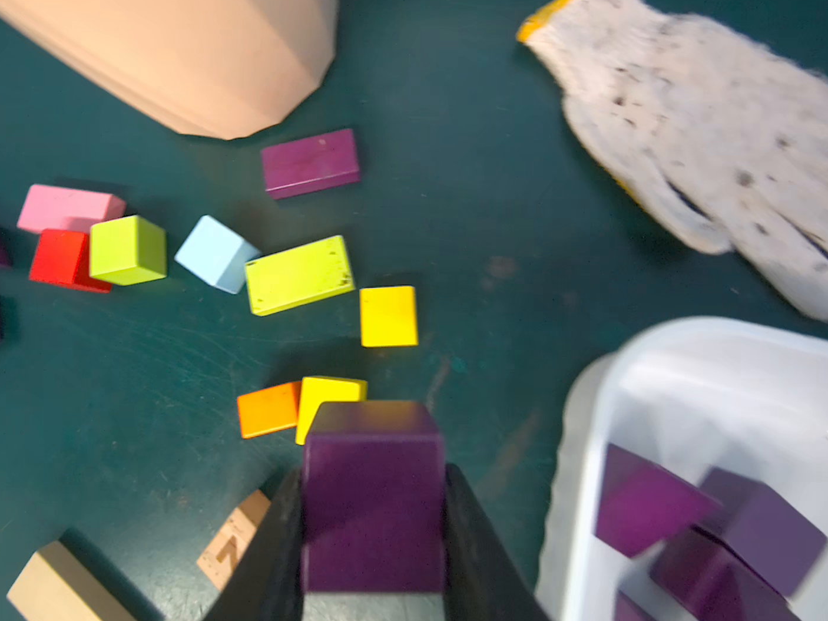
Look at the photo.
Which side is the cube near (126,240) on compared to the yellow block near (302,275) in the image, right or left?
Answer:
left
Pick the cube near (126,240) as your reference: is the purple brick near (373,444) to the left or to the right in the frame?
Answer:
right
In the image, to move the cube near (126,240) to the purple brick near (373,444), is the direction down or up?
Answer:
down
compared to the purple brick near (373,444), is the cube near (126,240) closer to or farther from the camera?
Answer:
farther
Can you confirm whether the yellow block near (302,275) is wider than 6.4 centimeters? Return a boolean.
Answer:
False
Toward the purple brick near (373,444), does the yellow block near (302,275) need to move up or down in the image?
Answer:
down
